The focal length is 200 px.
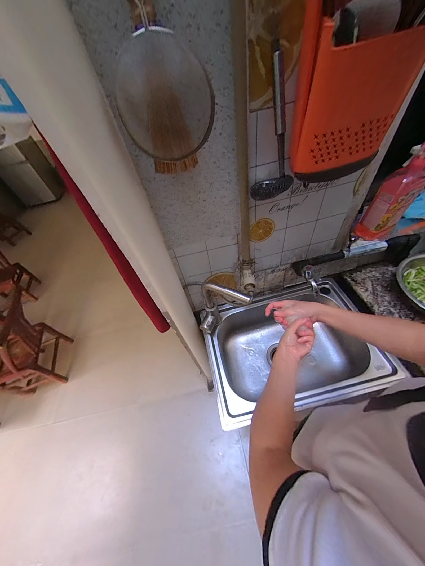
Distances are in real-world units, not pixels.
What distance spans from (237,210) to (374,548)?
49.7 cm

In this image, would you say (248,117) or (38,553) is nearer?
(248,117)

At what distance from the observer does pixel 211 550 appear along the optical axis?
0.834m

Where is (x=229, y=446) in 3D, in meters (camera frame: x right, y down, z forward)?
(0.093, 0.875, 1.052)

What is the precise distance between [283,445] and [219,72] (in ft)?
1.933

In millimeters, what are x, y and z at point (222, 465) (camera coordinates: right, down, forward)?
(49, 925, 994)

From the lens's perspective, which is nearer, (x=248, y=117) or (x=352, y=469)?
(x=352, y=469)

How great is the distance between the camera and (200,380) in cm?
130.5

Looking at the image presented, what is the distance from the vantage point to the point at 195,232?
50.6cm

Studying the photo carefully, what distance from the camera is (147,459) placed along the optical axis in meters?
1.043

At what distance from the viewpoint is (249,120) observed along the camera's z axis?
0.351 m

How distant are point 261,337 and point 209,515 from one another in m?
0.863

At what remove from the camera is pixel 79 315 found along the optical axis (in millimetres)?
1493

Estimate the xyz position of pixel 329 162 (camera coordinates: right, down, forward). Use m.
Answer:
(0.216, -0.223, 0.363)

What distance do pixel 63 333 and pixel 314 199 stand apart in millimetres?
1795

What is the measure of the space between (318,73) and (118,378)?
63.75 inches

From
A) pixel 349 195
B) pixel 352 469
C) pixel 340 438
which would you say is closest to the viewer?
pixel 352 469

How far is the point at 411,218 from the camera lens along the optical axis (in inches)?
27.67

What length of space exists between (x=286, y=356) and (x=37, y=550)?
4.859 ft

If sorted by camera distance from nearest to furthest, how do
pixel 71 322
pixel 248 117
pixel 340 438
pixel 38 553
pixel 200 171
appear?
pixel 340 438 → pixel 248 117 → pixel 200 171 → pixel 38 553 → pixel 71 322

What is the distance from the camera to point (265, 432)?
1.063ft

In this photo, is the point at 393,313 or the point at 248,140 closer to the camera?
the point at 248,140

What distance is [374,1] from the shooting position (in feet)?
0.703
